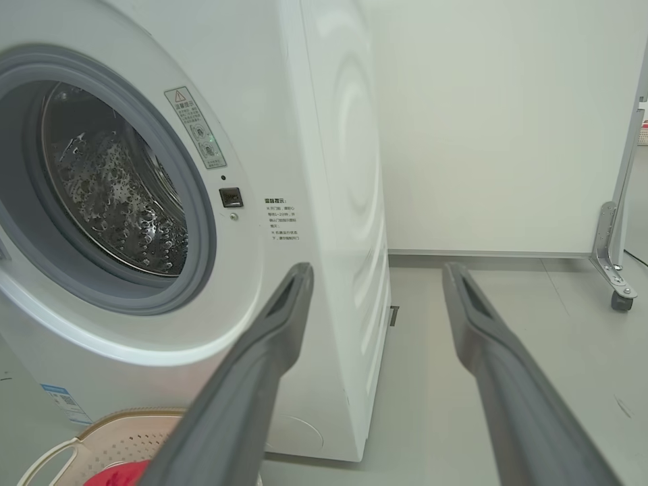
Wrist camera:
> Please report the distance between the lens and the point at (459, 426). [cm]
approx. 55.7 cm
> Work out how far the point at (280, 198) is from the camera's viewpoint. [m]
approx. 0.333 m
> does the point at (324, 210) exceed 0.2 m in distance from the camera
yes
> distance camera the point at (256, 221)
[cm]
approx. 36.9 cm
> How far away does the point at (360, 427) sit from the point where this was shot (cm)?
approx. 50.2 cm
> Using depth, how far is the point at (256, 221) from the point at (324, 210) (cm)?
approx. 7.5 cm
